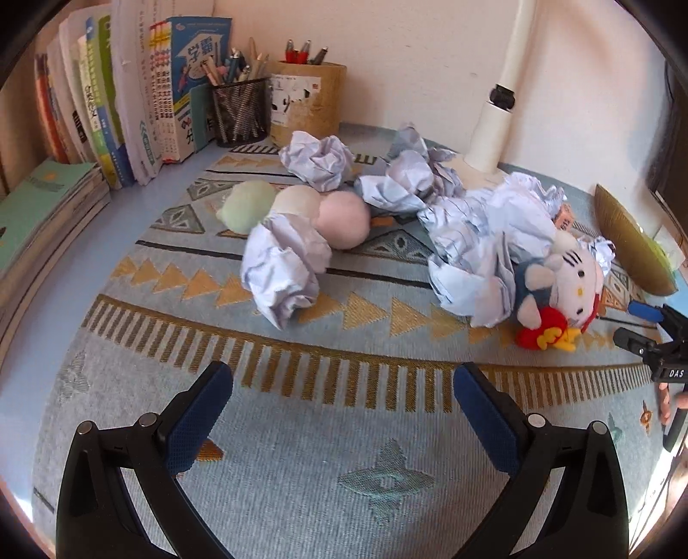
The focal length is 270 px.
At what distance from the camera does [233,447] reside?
0.102 m

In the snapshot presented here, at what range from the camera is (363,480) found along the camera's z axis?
9.9 cm

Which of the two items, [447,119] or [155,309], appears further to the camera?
[447,119]

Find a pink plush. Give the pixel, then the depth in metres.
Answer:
[341,219], 0.177 metres

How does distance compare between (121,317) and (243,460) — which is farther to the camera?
(121,317)

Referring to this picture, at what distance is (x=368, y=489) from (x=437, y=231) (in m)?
0.166

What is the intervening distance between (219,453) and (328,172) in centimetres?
23.1

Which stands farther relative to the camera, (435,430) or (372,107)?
(372,107)

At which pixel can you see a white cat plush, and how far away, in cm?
(567, 283), 14.5 cm

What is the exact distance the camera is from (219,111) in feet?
0.945

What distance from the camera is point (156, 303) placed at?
147 mm

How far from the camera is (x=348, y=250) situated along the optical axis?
19.6 cm

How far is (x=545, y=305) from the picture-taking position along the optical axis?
145 mm

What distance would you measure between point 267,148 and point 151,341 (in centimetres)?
29.4

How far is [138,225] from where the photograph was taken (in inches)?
7.70

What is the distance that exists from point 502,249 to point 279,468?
169 millimetres

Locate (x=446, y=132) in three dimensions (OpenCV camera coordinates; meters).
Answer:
(0.168, -0.249, 0.348)

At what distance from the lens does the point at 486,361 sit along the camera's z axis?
145 millimetres

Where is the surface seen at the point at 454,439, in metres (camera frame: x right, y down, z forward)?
(0.059, 0.080, 0.114)
